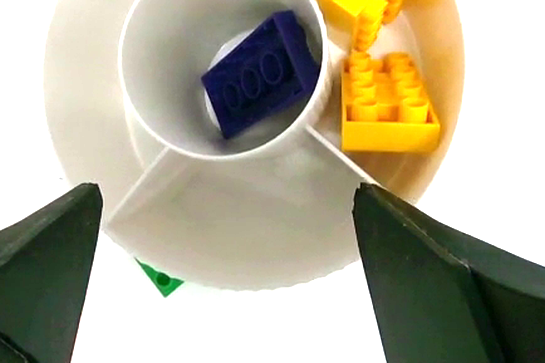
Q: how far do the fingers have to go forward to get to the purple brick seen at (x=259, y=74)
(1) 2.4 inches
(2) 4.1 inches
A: (1)
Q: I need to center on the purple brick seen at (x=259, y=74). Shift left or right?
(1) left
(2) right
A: (2)
